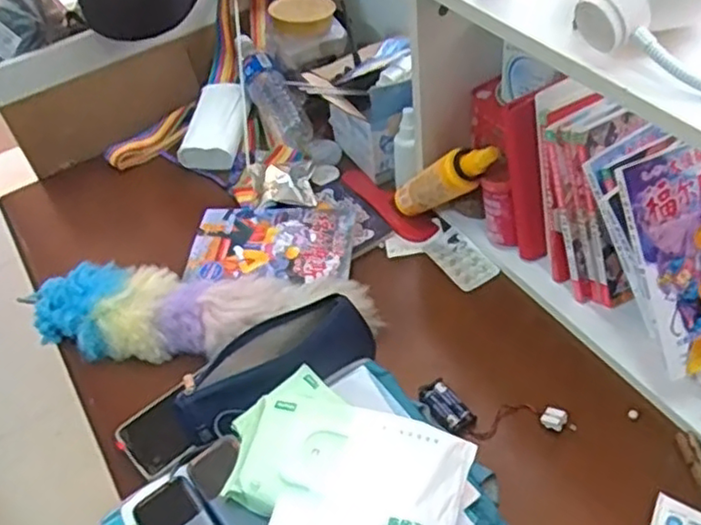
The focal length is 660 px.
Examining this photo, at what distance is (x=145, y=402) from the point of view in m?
0.732

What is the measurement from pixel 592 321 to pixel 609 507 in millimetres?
207

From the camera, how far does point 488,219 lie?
2.640ft

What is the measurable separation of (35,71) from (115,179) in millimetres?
185

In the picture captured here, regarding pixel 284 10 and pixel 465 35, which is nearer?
pixel 465 35

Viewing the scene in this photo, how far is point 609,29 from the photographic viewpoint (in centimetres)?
50.8

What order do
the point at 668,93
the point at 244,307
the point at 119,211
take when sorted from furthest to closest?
1. the point at 119,211
2. the point at 244,307
3. the point at 668,93

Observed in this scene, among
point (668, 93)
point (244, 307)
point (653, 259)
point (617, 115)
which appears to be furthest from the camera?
point (244, 307)

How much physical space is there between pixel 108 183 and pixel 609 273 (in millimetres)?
733

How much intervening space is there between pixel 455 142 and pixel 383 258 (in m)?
0.178

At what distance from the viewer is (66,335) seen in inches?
31.64

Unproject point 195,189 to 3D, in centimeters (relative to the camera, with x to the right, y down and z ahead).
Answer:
(-24.0, -11.4, 103.0)

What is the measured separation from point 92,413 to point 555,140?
0.584 metres

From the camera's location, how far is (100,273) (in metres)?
0.825

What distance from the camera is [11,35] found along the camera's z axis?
34.81 inches

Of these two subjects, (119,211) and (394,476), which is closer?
(394,476)

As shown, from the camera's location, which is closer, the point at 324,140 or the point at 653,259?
the point at 653,259

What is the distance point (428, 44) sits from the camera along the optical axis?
2.449 feet

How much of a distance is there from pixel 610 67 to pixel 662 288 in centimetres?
21.1

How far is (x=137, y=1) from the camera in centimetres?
91.5

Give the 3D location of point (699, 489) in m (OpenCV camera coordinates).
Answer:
(0.321, 0.209, 0.605)

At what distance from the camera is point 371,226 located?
2.866ft

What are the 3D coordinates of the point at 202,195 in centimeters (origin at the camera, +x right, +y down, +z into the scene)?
(-23.0, -10.4, 103.0)
